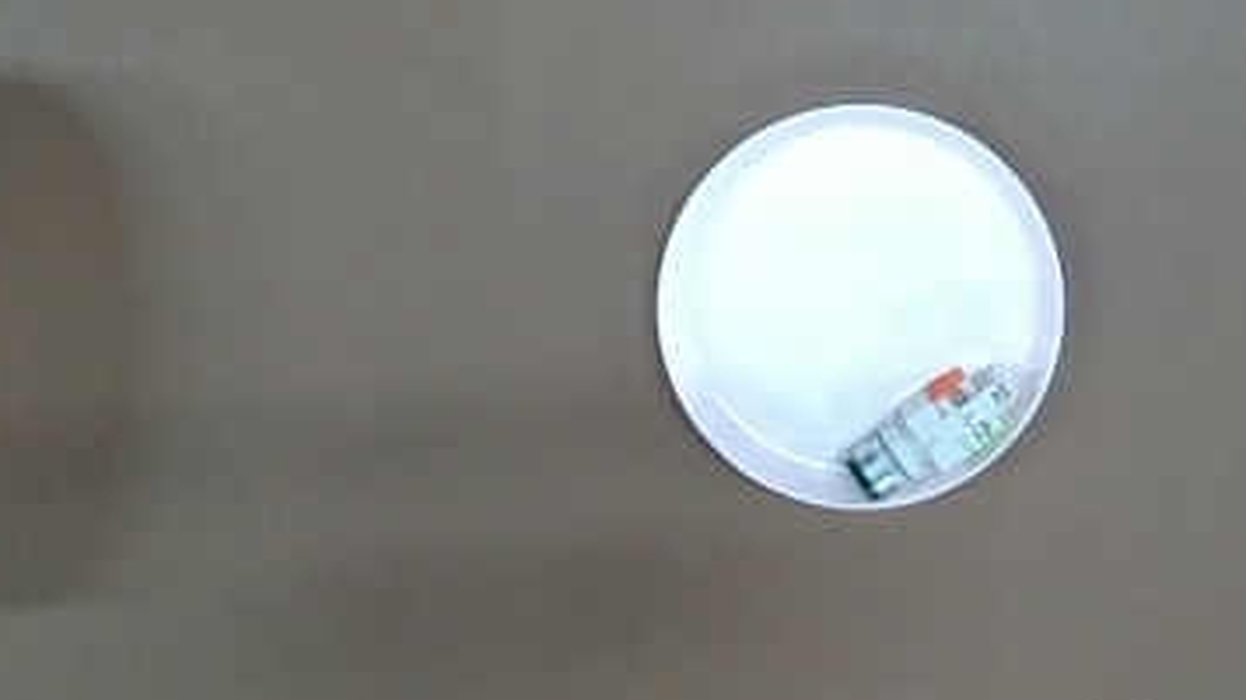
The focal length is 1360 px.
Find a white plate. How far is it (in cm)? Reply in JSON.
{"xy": [862, 253], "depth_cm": 62.8}
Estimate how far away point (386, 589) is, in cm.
64.7
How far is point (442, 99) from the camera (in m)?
0.63
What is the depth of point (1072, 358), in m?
0.63
